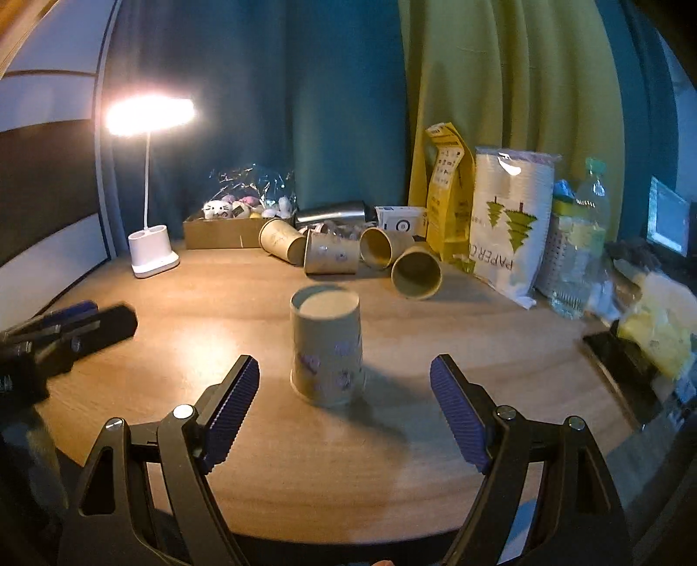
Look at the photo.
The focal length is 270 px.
**Question:** Which is further off, point (487, 83) or point (431, 353)?
**Answer:** Point (487, 83), it's more distant.

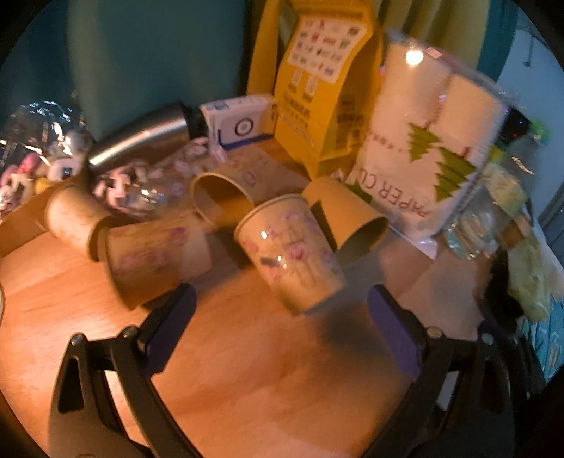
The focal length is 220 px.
**Question:** Which is further off, point (118, 343) or point (394, 113)?
**Answer:** Point (394, 113), it's more distant.

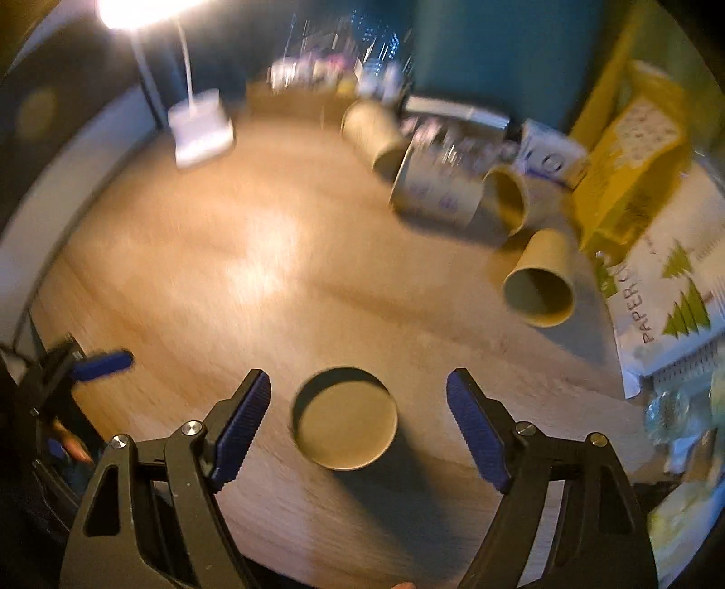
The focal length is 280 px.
**Question:** Which is further off, point (152, 247) or point (331, 387)?
**Answer:** Point (152, 247), it's more distant.

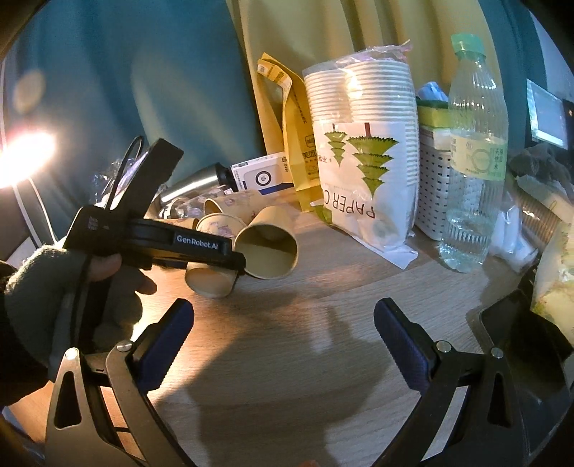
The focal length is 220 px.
**Question:** Which is further off, point (367, 125) or point (428, 189)?
**Answer:** Point (428, 189), it's more distant.

